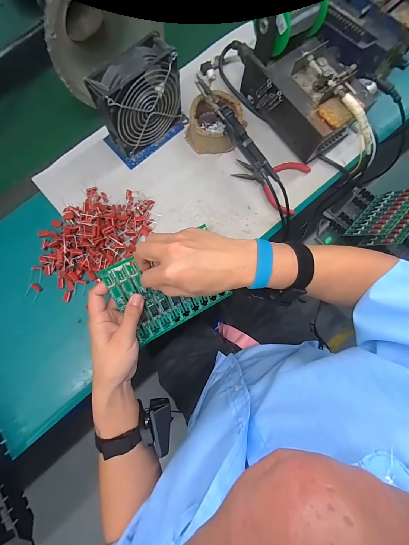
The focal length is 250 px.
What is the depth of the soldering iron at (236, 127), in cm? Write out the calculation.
Edges: (195, 77), (265, 180)
True span across the line of sight: about 18.9 cm
Apparent span = sqrt((265 - 195)^2 + (180 - 77)^2) = 125 px
Distance from the camera = focal length * true span / apparent span = 250 * 18.9 / 125 = 37.8 cm
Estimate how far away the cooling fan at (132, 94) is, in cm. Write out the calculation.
Edges: (97, 108), (177, 53)
True span across the line of sight: about 14.4 cm
Apparent span = sqrt((177 - 97)^2 + (108 - 53)^2) = 97 px
Distance from the camera = focal length * true span / apparent span = 250 * 14.4 / 97 = 37.1 cm
